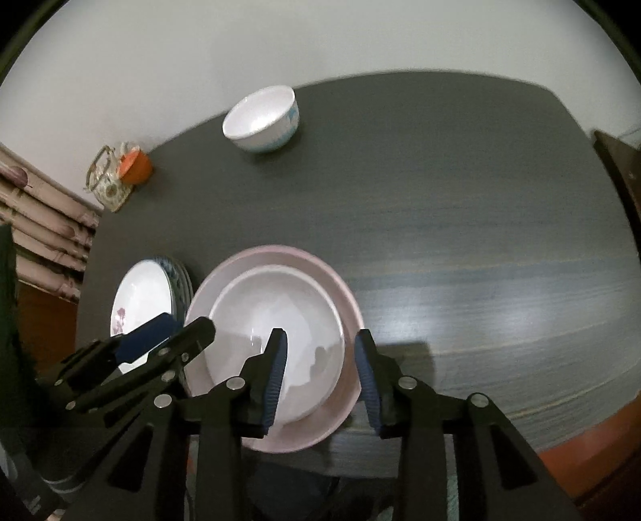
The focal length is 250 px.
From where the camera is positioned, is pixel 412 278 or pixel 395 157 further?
pixel 395 157

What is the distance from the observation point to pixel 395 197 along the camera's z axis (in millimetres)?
252

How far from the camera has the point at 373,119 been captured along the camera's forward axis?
299 millimetres

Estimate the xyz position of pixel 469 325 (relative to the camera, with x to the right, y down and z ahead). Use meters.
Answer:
(0.135, 0.058, 0.189)

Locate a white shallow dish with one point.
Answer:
(280, 297)

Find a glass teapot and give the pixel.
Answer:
(106, 180)

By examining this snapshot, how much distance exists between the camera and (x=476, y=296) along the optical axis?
0.20 m

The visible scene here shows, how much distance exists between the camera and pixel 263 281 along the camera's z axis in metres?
0.16

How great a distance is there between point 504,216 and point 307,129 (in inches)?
11.26

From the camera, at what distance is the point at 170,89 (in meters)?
0.34

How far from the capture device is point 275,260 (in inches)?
6.18

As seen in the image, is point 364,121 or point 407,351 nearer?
point 407,351

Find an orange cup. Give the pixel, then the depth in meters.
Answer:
[137,165], 0.387 meters

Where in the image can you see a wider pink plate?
[350,307]

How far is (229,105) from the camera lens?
1.343ft

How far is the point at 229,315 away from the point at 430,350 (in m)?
0.17

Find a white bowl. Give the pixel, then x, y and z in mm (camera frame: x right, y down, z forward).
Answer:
(263, 120), at (-87, -214, 325)

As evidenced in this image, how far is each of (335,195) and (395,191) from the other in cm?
6.7

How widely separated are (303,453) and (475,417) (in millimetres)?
212

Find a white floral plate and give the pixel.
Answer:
(139, 297)

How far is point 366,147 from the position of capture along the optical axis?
0.28m

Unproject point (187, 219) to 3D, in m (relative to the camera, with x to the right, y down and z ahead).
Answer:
(-0.204, -0.064, 0.338)

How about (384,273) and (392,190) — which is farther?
(392,190)
